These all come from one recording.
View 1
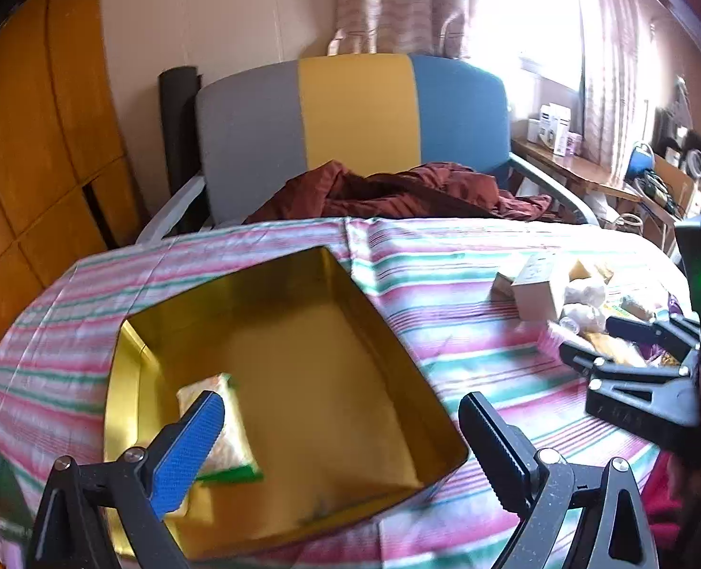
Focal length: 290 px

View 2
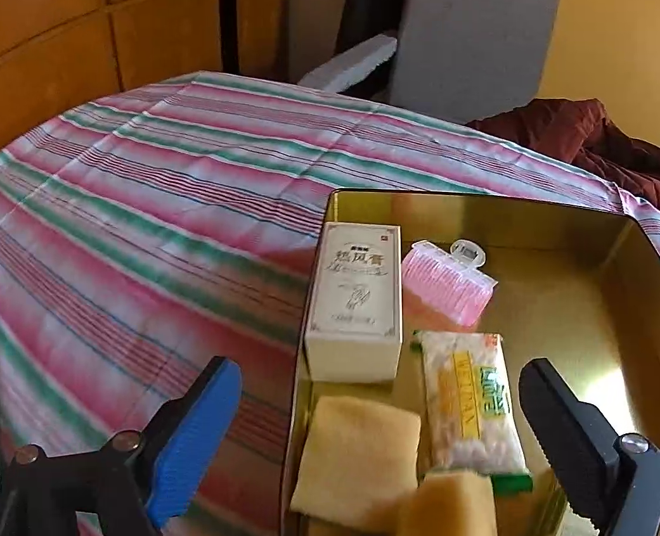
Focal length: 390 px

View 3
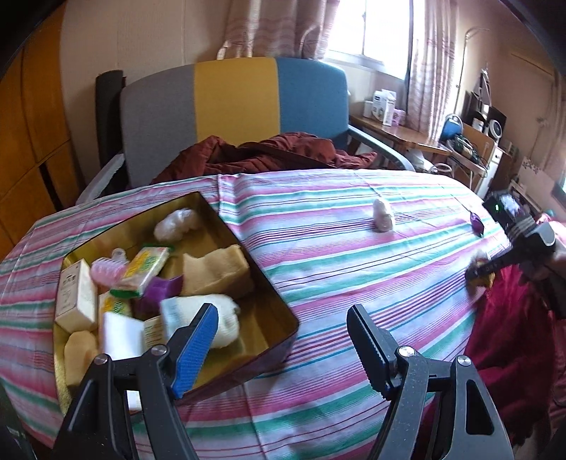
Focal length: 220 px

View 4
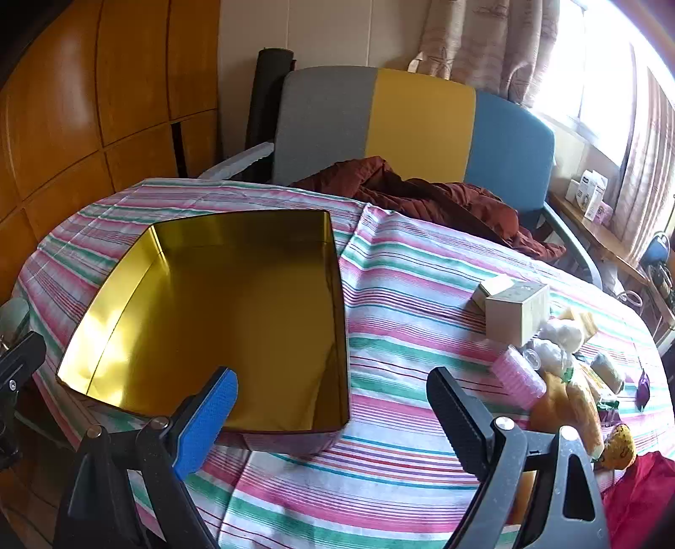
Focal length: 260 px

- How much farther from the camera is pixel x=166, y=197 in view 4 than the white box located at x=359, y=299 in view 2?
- 288mm
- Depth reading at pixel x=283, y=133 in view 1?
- 856mm
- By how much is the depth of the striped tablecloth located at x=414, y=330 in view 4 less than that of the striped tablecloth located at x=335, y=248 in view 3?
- 61mm
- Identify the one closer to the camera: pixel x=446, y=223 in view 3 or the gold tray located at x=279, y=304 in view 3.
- the gold tray located at x=279, y=304 in view 3
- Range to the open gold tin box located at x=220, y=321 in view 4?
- 259mm
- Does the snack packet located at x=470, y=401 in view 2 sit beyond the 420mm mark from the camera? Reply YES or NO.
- NO
